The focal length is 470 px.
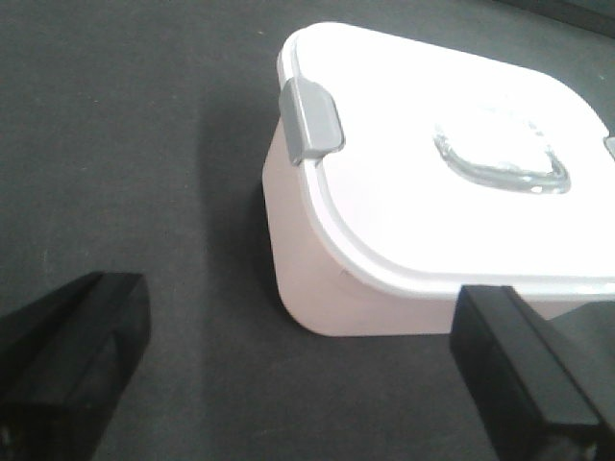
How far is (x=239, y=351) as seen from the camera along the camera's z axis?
36.2cm

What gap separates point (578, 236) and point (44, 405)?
1.201 ft

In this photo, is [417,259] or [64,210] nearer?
[417,259]

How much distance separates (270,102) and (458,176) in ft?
0.859

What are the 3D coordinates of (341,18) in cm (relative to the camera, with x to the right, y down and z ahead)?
(6.9, -28.8, 72.1)

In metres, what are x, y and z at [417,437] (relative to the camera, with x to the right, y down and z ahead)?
(0.095, 0.179, 0.373)

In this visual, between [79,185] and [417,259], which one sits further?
[79,185]

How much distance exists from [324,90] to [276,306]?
183 millimetres

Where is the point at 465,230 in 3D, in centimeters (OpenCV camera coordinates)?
(11.1, 1.5, 31.3)

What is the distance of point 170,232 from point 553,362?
34.6 centimetres

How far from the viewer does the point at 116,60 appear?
493mm

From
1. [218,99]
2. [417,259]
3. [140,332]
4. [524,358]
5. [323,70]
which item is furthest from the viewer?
[218,99]

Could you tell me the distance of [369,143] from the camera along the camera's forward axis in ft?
1.092

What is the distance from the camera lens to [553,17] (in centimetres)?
89.5

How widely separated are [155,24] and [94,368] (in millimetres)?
535

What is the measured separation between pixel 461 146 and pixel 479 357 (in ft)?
0.941

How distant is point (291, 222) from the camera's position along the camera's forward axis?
376mm

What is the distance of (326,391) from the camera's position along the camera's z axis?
369mm

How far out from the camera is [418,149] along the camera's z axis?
0.346 meters

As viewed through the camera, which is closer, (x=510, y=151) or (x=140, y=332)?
(x=140, y=332)

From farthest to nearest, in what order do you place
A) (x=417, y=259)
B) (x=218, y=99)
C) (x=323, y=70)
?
(x=218, y=99), (x=323, y=70), (x=417, y=259)

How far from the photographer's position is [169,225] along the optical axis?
0.402 metres

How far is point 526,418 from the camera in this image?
8.0 centimetres
